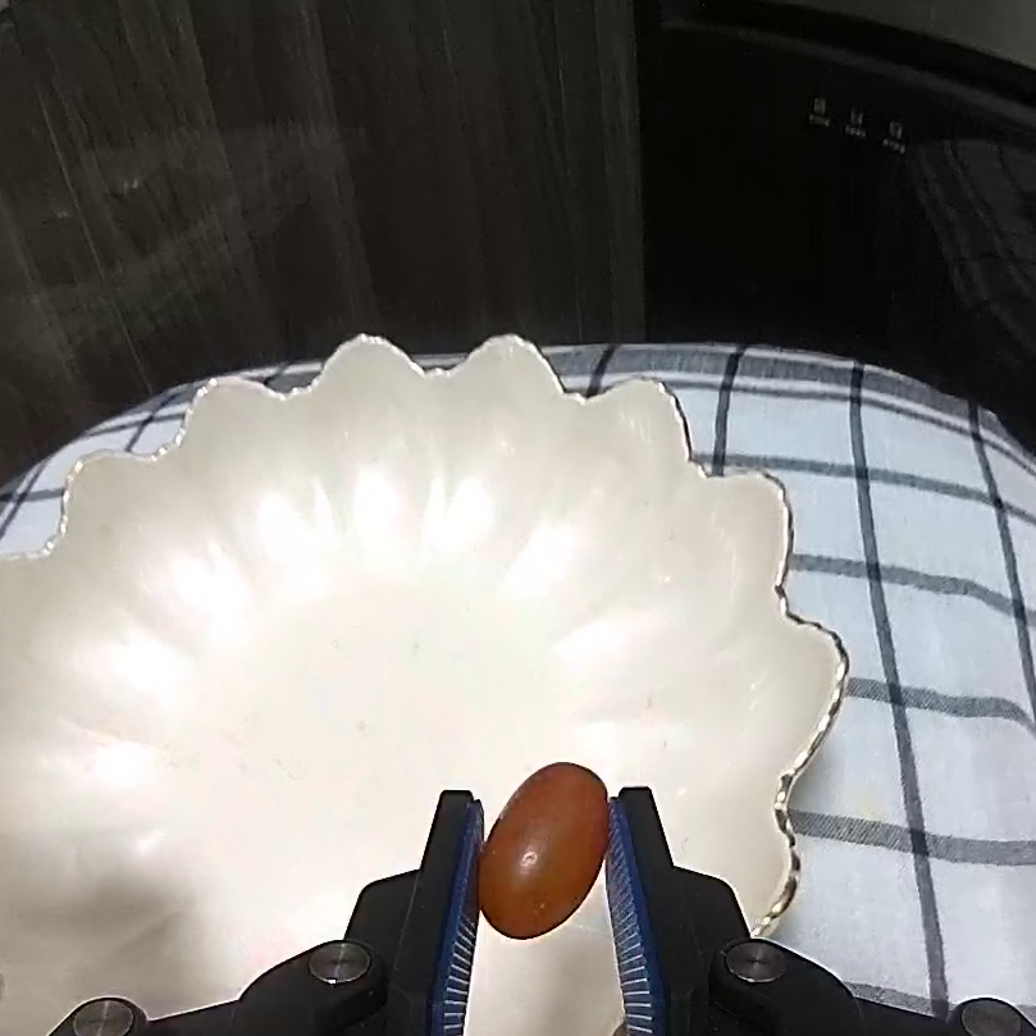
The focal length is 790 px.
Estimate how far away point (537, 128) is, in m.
0.53
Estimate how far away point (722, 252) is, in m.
0.54
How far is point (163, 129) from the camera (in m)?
0.38
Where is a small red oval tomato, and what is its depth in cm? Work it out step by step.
Position in the image: (542, 852)
Endpoints: (491, 827), (597, 876)
Span in the image = √((597 - 491)² + (876 - 827)²) = 117 px
Actual span ≈ 1.7 cm
Distance from the camera = focal length · actual span / span in the image = 790 · 1.7 / 117 = 11.5 cm
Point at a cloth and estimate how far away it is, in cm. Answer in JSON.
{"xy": [981, 679], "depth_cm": 24.8}
